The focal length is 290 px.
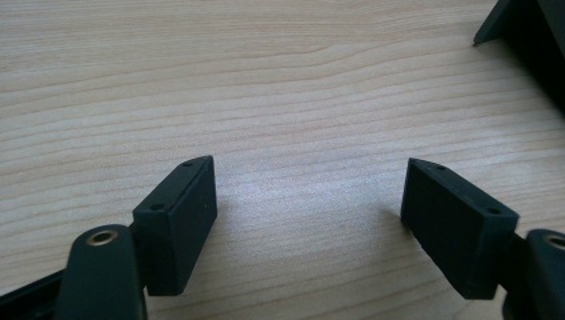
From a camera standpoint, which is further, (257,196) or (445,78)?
(445,78)

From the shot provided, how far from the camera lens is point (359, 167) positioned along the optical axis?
0.120 meters

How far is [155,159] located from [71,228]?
0.125 feet

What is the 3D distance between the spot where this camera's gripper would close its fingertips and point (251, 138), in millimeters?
31

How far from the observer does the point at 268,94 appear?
0.446 feet

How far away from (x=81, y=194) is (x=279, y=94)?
9.2cm

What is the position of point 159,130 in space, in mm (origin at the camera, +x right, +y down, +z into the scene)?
(-54, -13, 125)

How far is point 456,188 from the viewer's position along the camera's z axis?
0.070 metres

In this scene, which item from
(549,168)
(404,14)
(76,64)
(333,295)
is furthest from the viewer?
(404,14)

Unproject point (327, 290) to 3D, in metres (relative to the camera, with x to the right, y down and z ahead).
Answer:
(0.015, 0.044, 0.098)

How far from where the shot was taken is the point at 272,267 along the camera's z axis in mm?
101

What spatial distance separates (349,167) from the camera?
11.9cm

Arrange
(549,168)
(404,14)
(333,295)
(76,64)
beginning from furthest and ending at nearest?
(404,14) → (76,64) → (549,168) → (333,295)

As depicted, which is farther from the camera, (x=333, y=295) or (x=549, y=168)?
(x=549, y=168)

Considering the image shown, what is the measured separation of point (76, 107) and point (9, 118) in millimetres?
28

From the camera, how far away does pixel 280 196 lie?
4.45 inches

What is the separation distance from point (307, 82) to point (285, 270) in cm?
8.6

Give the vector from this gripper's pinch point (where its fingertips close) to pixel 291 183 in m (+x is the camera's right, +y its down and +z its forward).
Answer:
(-0.006, 0.002, 0.002)

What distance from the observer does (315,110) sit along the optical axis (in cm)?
13.2

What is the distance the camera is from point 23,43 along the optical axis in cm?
14.8

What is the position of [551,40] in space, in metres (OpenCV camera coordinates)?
(0.145, -0.065, 0.156)

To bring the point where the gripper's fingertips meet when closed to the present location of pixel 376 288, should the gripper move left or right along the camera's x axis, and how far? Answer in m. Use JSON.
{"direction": "right", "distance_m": 0.022}

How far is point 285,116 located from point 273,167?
26 millimetres

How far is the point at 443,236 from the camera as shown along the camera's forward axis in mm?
72

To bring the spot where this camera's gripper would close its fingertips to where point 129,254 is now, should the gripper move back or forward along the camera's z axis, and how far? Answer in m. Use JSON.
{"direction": "back", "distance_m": 0.055}

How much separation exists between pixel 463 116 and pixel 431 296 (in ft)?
0.268
